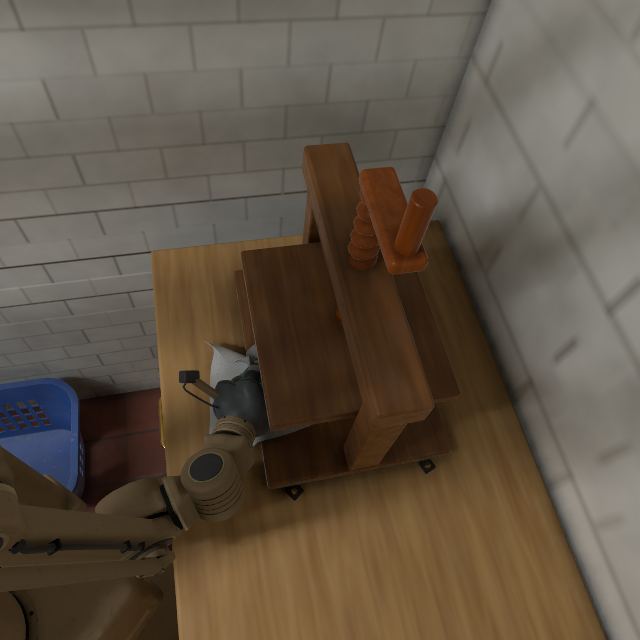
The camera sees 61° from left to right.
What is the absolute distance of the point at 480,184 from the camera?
967 mm

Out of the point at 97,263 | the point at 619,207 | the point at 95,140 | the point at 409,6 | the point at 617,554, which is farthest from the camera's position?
the point at 97,263

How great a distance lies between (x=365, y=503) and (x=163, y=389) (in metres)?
0.379

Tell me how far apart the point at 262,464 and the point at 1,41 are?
0.721 meters

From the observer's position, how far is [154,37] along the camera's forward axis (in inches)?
31.26

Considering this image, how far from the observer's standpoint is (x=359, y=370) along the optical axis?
0.634 metres

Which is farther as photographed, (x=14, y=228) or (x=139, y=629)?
(x=14, y=228)

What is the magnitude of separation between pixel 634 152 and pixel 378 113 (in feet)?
1.646

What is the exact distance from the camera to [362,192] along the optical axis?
57.8 cm

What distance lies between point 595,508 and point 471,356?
0.319m

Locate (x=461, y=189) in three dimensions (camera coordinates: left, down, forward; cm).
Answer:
(-27.3, -25.2, 104.0)

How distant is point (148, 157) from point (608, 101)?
741mm

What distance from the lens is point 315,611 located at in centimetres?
76.1

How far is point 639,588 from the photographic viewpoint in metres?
0.706

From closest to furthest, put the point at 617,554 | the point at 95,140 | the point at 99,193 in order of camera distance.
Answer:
the point at 617,554
the point at 95,140
the point at 99,193

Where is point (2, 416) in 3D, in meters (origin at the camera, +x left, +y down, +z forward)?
(1.030, 0.313, 1.749)

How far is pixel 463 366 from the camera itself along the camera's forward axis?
3.204ft

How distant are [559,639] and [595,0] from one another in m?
0.849

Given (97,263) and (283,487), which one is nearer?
(283,487)

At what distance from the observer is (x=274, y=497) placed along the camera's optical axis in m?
0.833

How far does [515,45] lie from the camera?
809 mm

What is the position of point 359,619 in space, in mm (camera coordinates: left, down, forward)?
(-56, 423, 761)
